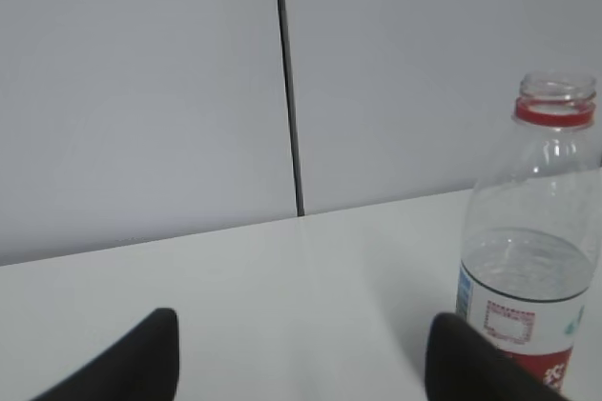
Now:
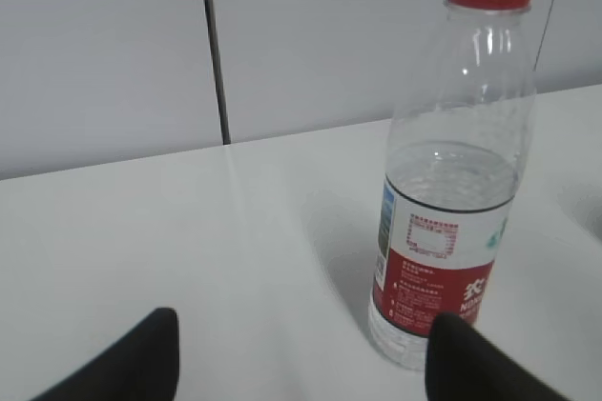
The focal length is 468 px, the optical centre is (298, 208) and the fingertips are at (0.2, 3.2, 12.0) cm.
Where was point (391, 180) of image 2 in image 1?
[467, 267]
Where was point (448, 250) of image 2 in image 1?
[526, 337]
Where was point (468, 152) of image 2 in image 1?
[542, 243]
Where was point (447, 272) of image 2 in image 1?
[526, 358]
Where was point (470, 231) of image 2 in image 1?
[547, 319]
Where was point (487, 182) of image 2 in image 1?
[563, 273]
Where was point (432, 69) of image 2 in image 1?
[504, 167]
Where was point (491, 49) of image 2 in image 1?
[558, 152]
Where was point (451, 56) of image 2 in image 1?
[521, 157]
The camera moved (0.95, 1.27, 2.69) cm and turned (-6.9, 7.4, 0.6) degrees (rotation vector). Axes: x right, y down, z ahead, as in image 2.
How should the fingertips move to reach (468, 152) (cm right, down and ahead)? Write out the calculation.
Match in image 1: (542, 243)
Lens distortion: small
With the camera's turn undone = (542, 243) rotated by (6.9, -7.4, -0.6) degrees = (469, 184)
Shift in y = 184 - 152 = 32 px
Pixels from centre = 184 - 208 = -24 px
Depth = (focal length × move down - pixels from centre × move ahead) / shift = (468 × 1.27 - (-24) × 2.69) / 32 = (594.36 - (-64.56)) / 32 = 658.92 / 32 = 20.6 cm
Right of the camera = (x - centre x) × depth / focal length = (468 - 298) × 20.6 / 468 = 7.5 cm
Down from the camera = (y - centre y) × depth / focal length = (152 - 208) × 20.6 / 468 = -2.5 cm
From the fingertips = (right, down, depth) - fingertips = (7.5, -2.5, 20.6) - (0.2, 3.2, 12.0) = (7.3, -5.7, 8.6) cm
Would the fingertips close on that exact spot? no
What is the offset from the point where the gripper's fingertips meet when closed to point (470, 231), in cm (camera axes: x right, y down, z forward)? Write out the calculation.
Match in image 1: (547, 319)
Lens distortion: small
With the camera's turn undone = (547, 319) rotated by (6.9, -7.4, -0.6) degrees = (471, 254)
Shift in y = 254 - 231 = 23 px
Pixels from centre = 254 - 208 = 46 px
Depth = (focal length × move down - pixels from centre × move ahead) / shift = (468 × 1.27 - 46 × 2.69) / 23 = (594.36 - 123.74) / 23 = 470.62 / 23 = 20.5 cm
Right of the camera = (x - centre x) × depth / focal length = (470 - 298) × 20.5 / 468 = 7.5 cm
Down from the camera = (y - centre y) × depth / focal length = (231 - 208) × 20.5 / 468 = 1.0 cm
From the fingertips = (right, down, depth) - fingertips = (7.5, 1.0, 20.5) - (0.2, 3.2, 12.0) = (7.3, -2.2, 8.5) cm
Would the fingertips close on that exact spot? no
